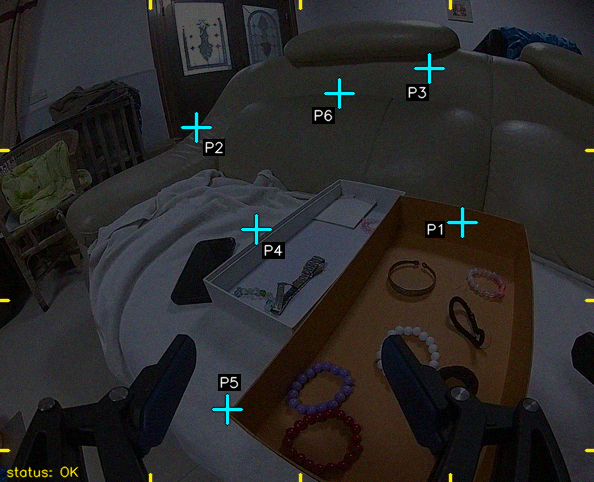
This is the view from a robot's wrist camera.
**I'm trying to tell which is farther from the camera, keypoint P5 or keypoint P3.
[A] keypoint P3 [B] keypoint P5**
A

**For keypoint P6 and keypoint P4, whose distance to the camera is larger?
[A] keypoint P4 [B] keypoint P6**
B

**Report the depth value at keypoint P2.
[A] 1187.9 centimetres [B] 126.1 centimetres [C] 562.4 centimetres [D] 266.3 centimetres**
D

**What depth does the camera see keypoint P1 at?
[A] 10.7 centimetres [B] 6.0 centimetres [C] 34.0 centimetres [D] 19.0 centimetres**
C

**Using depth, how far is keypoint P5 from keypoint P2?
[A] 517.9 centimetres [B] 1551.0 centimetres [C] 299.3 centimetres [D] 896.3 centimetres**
C

